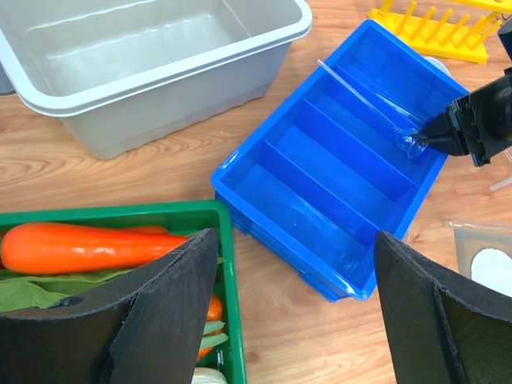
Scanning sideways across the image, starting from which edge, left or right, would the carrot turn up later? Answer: right
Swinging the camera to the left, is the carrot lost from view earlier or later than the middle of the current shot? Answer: later
